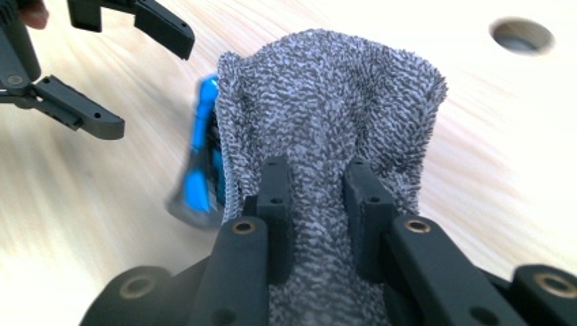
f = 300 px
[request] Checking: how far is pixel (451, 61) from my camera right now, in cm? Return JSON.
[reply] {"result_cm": 25.8}
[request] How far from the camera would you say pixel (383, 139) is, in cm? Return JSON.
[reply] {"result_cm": 10.4}
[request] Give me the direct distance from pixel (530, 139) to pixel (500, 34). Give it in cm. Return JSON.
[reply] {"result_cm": 11.9}
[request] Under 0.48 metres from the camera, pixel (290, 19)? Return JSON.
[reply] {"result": true}
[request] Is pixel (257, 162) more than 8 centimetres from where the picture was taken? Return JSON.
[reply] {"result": true}
